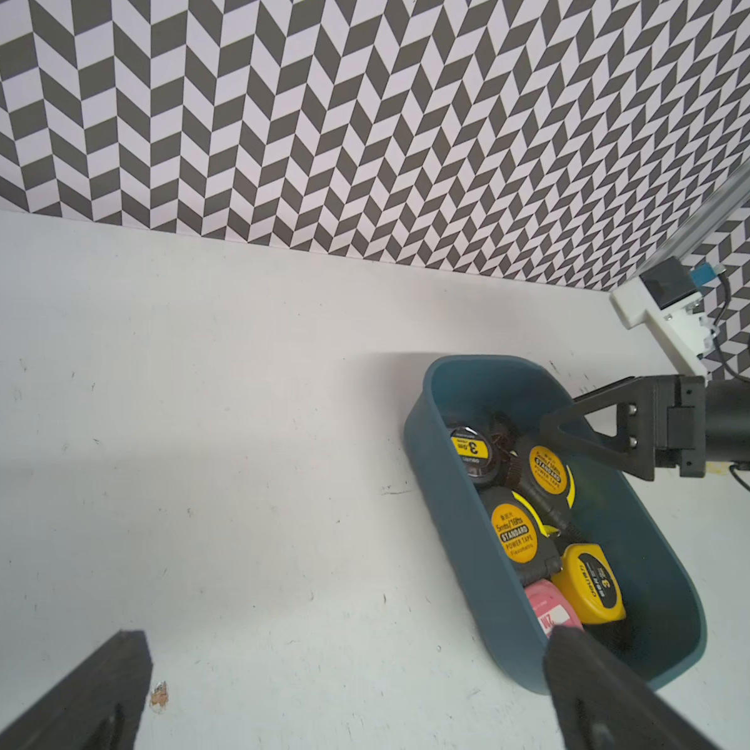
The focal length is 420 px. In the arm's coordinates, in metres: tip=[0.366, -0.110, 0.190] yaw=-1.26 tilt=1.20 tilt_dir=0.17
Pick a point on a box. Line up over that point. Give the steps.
Box: pixel (439, 494)
Going straight down, the gripper lands at: (205, 711)
Error right in the image ~ 0.150 m
Error up in the image ~ 0.128 m
Image right, in the arm's axes = (cos(yaw), sin(yaw)) = (cos(-1.26), sin(-1.26)) = (0.306, -0.952)
Image up, in the arm's axes = (-sin(yaw), cos(yaw)) = (0.952, 0.306)
Move = error right * image right + error up * image up = 0.150 * (0.306, -0.952) + 0.128 * (0.952, 0.306) = (0.168, -0.104) m
Target = tip + move = (0.366, -0.110) + (0.168, -0.104) = (0.534, -0.214) m
Distance to move = sqrt(0.168**2 + (-0.104)**2) = 0.198 m
Lined up before moving (within 0.02 m)? 0.198 >= 0.02, so no
